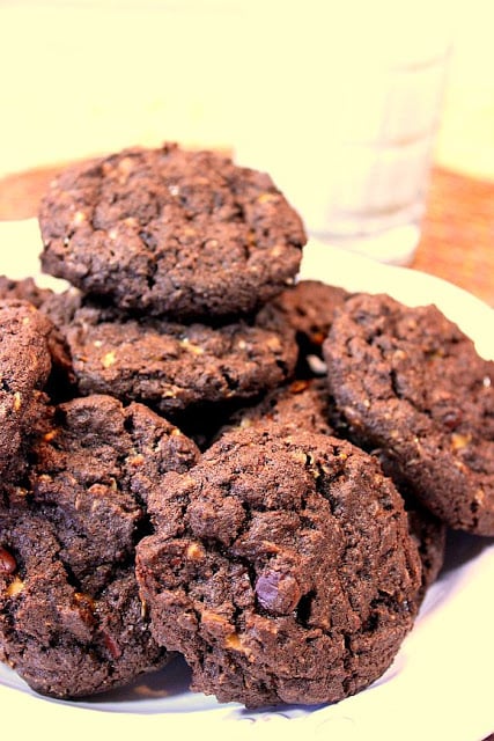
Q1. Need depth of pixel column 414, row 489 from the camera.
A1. 0.377 meters

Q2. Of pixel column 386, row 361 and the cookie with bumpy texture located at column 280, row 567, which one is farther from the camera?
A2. Pixel column 386, row 361

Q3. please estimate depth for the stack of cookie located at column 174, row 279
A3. 0.385 meters

